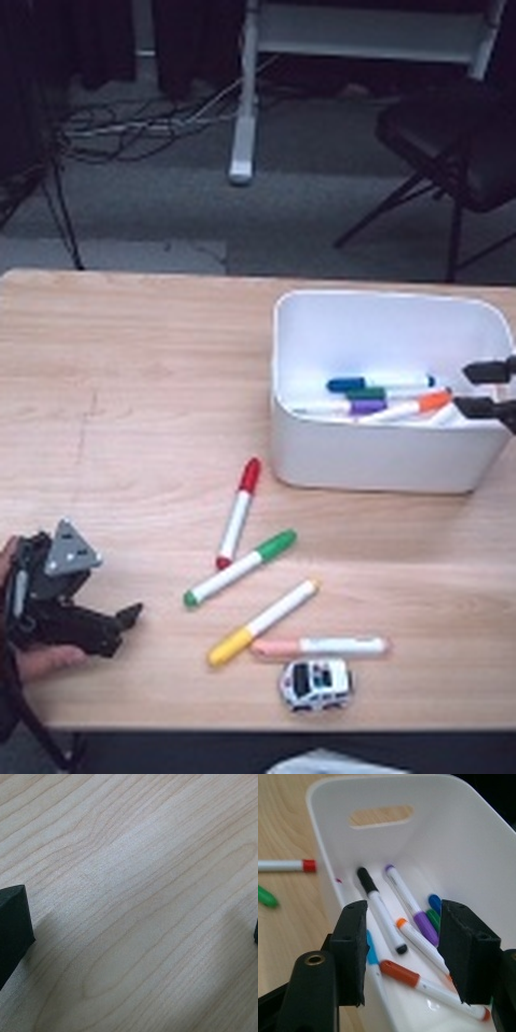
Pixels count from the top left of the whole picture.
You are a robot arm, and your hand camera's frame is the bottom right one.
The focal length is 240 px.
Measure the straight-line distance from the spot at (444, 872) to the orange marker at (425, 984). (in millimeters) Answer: 149 mm
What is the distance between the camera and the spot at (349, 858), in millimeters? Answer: 311 mm
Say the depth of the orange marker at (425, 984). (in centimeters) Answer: 27.3 cm
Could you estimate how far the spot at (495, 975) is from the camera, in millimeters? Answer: 75 mm
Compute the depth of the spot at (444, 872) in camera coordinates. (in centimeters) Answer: 32.5 cm
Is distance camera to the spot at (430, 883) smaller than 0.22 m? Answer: nope
